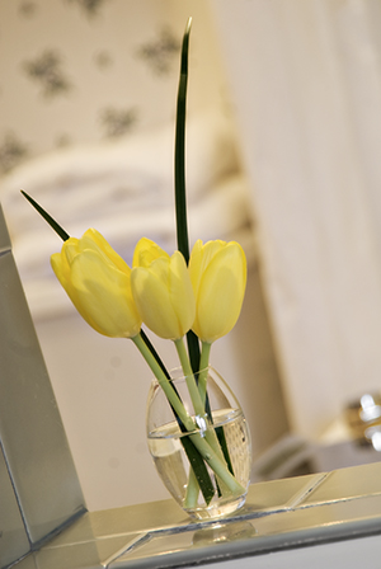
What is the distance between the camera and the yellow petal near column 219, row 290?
The estimated depth of the yellow petal near column 219, row 290 from the camera is 590 mm.
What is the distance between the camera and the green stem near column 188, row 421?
The estimated depth of the green stem near column 188, row 421 from the camera is 595 mm.
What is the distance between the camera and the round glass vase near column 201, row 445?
The estimated depth of the round glass vase near column 201, row 445 from the camera is 588 mm.
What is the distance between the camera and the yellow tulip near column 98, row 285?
The estimated depth of the yellow tulip near column 98, row 285 from the camera is 581 mm.
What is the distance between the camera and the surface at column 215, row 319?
The estimated depth of the surface at column 215, row 319 from the camera is 595 mm.
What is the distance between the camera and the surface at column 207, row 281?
The estimated depth of the surface at column 207, row 281 from the camera is 591 mm.
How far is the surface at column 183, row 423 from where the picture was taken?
The camera is separated from the surface at column 183, row 423 by 596 mm.
